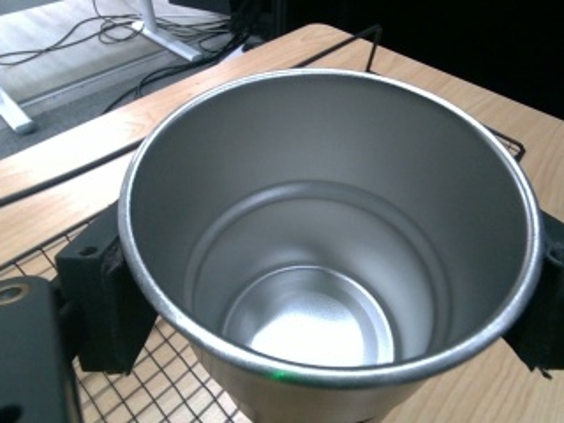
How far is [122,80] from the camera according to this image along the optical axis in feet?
5.456

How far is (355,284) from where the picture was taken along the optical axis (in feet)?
0.419

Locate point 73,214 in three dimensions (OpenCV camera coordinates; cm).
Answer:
(-17.3, 0.2, 31.8)

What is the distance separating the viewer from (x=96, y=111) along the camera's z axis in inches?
59.22

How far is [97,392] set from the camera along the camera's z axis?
22.6 centimetres

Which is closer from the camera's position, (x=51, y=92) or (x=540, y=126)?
(x=540, y=126)

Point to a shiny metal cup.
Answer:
(333, 256)

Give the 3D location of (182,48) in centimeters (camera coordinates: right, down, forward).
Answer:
(-46.4, -76.1, 178.4)

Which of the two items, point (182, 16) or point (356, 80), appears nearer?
point (356, 80)

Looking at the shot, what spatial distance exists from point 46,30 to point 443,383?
7.632ft

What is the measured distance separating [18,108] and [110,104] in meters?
0.314

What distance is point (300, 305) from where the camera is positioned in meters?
0.126

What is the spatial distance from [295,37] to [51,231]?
16.23 inches

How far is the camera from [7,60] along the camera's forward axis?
171.5 centimetres

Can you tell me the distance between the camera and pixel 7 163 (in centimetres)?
35.8

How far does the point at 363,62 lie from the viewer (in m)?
0.505

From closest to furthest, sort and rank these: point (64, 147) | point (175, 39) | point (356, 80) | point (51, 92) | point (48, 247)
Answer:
point (356, 80) < point (48, 247) < point (64, 147) < point (51, 92) < point (175, 39)

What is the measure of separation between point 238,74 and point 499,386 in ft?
1.363
